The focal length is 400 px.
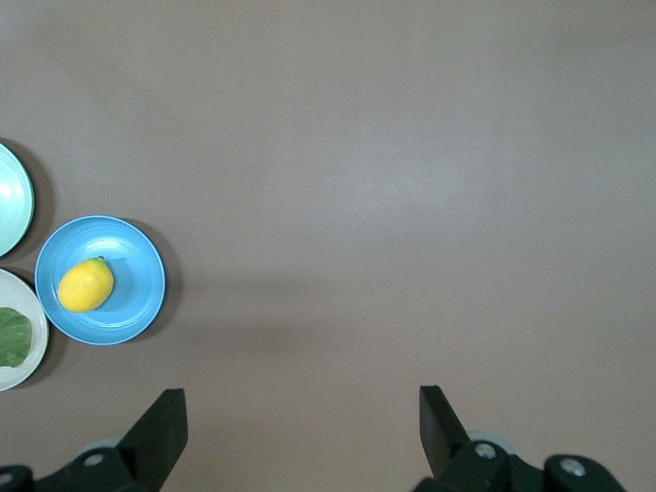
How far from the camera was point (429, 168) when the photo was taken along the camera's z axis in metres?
0.597

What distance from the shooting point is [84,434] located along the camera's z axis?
0.639m

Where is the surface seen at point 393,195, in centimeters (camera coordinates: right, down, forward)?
(9.5, -7.9, 60.1)

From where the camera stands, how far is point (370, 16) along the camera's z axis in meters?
0.581

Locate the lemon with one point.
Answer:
(84, 284)

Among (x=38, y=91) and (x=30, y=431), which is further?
(x=30, y=431)

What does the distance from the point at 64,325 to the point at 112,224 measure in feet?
0.572

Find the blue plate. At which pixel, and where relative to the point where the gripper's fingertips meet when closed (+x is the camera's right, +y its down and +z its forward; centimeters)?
[134,297], offset (-29.5, 1.9, 45.3)

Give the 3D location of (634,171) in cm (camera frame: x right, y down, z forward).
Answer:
(45.8, -11.4, 59.1)

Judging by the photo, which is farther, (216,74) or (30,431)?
(30,431)

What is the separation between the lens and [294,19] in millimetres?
584

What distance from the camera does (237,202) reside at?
60.6 centimetres

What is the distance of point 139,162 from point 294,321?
0.341 meters

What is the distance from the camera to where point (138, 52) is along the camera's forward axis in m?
0.591

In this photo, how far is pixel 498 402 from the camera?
62.3 cm

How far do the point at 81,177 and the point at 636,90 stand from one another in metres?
0.847

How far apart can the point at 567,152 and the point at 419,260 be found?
0.900 feet

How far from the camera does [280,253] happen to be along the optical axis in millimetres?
611
